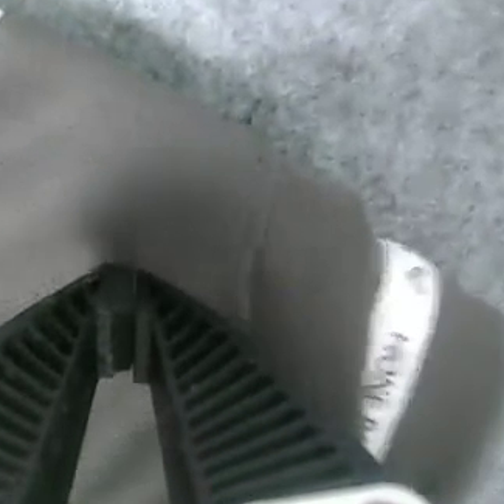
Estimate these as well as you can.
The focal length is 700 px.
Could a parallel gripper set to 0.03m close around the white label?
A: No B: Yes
B
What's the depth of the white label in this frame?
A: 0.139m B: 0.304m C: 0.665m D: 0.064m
A
